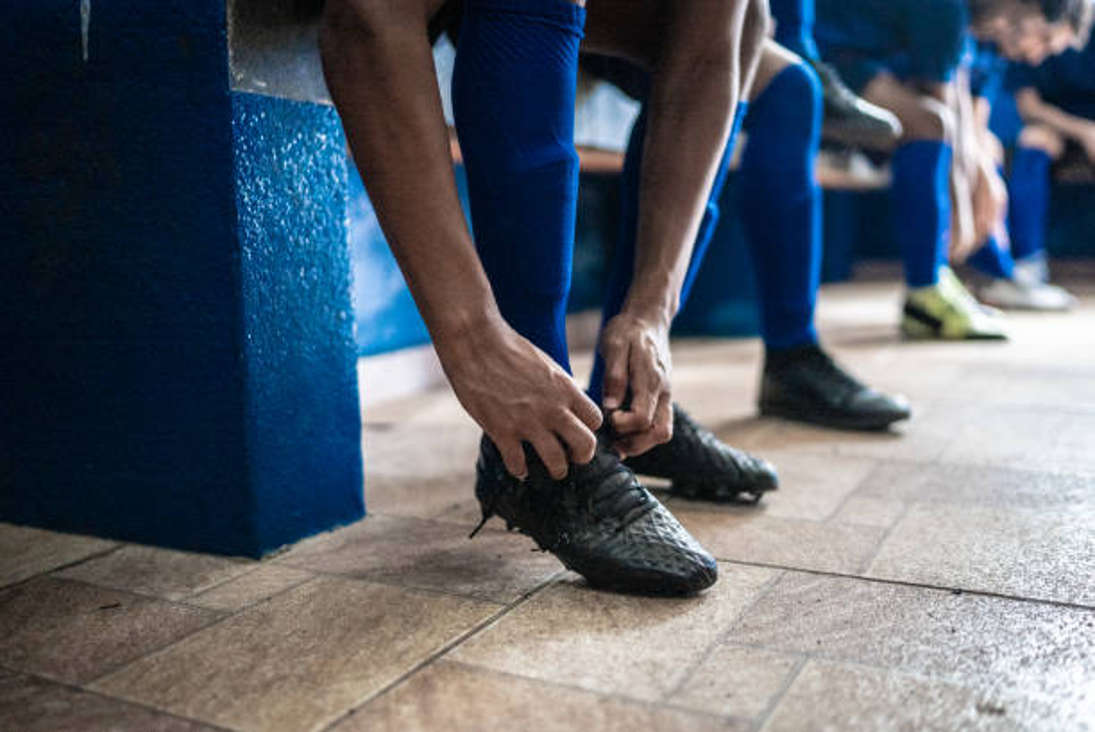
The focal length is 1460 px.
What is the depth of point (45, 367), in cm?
172.1
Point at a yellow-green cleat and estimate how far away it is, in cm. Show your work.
Location: (949, 314)
Edges: (906, 303), (1002, 324)
Apparent size = √((1002 − 906)² + (324 − 303)²) = 98 px
True size ≈ 22.1 cm
Depth = focal length × true size / apparent size = 1460 × 22.1 / 98 = 329.2 cm
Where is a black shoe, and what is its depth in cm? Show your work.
Location: (596, 523)
Edges: (478, 468), (714, 578)
Apparent size = √((714 − 478)² + (578 − 468)²) = 260 px
True size ≈ 27.0 cm
Depth = focal length × true size / apparent size = 1460 × 27.0 / 260 = 151.6 cm
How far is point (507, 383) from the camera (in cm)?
139.8
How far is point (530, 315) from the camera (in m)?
1.506
